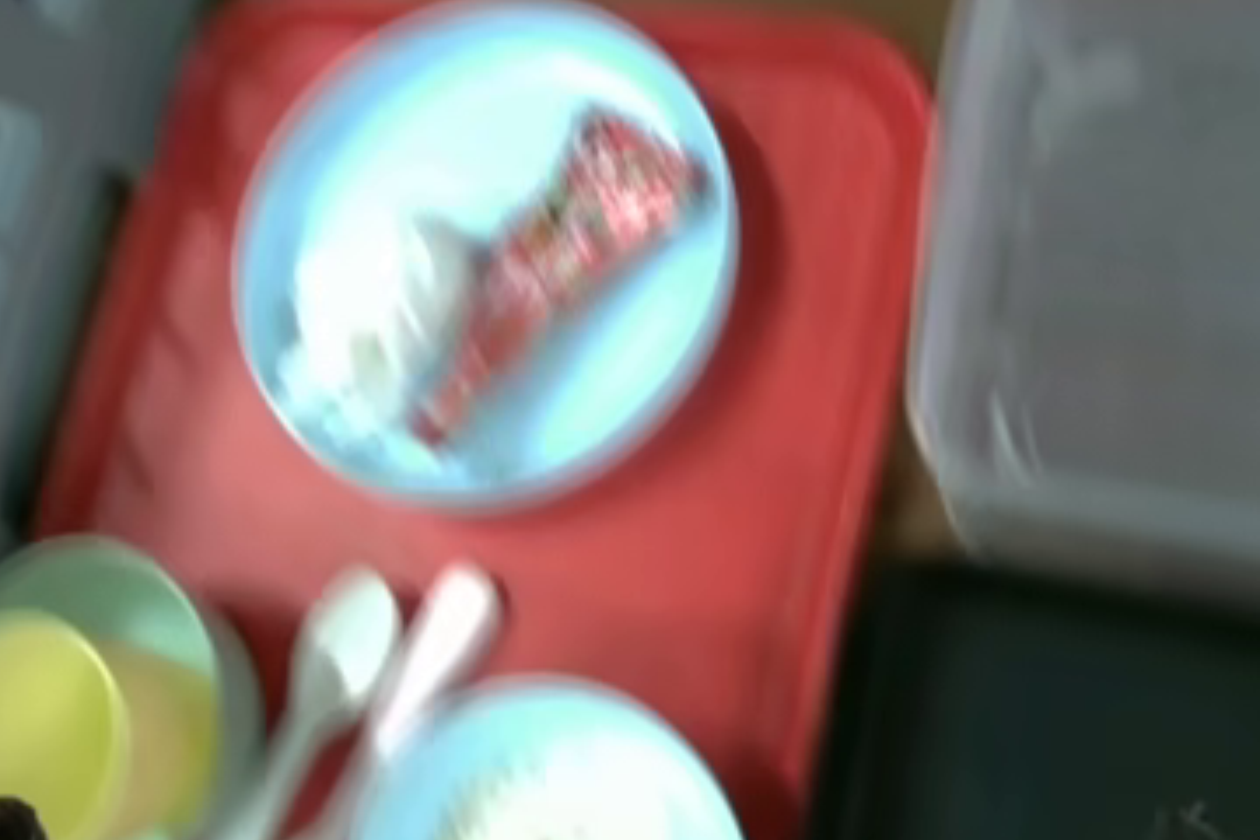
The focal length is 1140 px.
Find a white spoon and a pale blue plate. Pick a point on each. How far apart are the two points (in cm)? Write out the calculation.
White spoon: pixel (348, 635), depth ≈ 39.2 cm
Pale blue plate: pixel (428, 131), depth ≈ 43.1 cm
Gap in the image plane ≈ 18.6 cm
Depth gap = 43.1 − 39.2 = 3.9 cm
Distance = √(gap in the image plane² + depth gap²) = √(18.6² + 3.9²) = 19.0 cm
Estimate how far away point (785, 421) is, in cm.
37.5
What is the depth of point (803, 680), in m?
0.353
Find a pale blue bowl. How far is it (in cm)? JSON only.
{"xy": [537, 712], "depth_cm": 33.7}
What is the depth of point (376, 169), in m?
0.433
